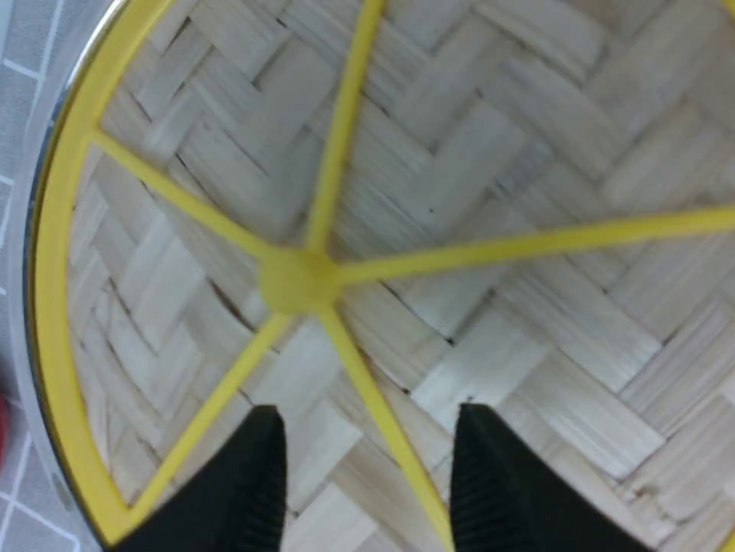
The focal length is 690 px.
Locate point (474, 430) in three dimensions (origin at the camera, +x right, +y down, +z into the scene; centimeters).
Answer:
(1.6, 2.3, 10.4)

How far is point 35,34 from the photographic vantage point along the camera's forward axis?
0.278 meters

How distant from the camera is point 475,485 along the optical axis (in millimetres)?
100

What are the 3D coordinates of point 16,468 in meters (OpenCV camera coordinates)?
(-0.154, 0.084, 0.300)

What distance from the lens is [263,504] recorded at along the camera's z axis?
0.316 ft

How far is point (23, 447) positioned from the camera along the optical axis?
295 mm

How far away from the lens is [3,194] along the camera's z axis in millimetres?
292

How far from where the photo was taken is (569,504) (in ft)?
0.277

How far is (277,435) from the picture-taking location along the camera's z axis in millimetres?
106

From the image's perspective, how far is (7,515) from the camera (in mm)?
306

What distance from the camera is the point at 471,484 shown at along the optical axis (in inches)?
4.02
